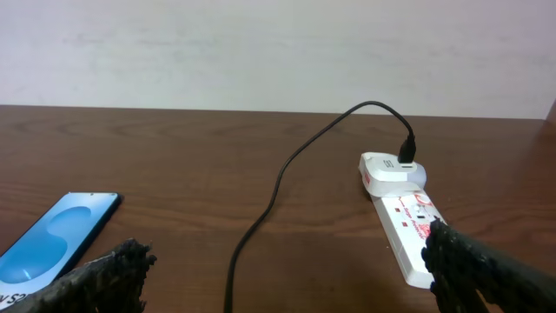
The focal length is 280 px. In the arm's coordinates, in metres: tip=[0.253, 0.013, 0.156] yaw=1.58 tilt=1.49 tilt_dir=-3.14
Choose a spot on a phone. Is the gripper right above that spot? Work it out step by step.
Phone: at (43, 256)
Going straight down, the gripper lands: below the image
Gap right in the image ≈ -0.227 m
Gap up in the image ≈ 0.127 m
Image right, in the arm's axes = (cos(yaw), sin(yaw)) = (cos(1.58), sin(1.58)) = (-0.009, 1.000)
Image up, in the arm's axes = (-sin(yaw), cos(yaw)) = (-1.000, -0.009)
Move = gap right × image right + gap up × image up = -0.227 × (-0.009, 1.000) + 0.127 × (-1.000, -0.009) = (-0.125, -0.228) m
Goal = tip + move = (0.253, 0.013) + (-0.125, -0.228) = (0.128, -0.215) m
Distance to move = √((-0.125)² + (-0.228)²) = 0.260 m
Lined up (within 0.02 m)? 0.260 ≥ 0.02, so no
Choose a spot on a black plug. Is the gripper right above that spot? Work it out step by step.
Black plug: at (408, 148)
Going straight down, the gripper lands: below the image
Gap right in the image ≈ 0.160 m
Gap up in the image ≈ 0.233 m
Image right, in the arm's axes = (cos(yaw), sin(yaw)) = (cos(1.58), sin(1.58)) = (-0.009, 1.000)
Image up, in the arm's axes = (-sin(yaw), cos(yaw)) = (-1.000, -0.009)
Move = gap right × image right + gap up × image up = 0.160 × (-0.009, 1.000) + 0.233 × (-1.000, -0.009) = (-0.234, 0.158) m
Goal = tip + move = (0.253, 0.013) + (-0.234, 0.158) = (0.019, 0.171) m
Distance to move = √((-0.234)² + 0.158²) = 0.282 m
Lined up (within 0.02 m)? 0.282 ≥ 0.02, so no
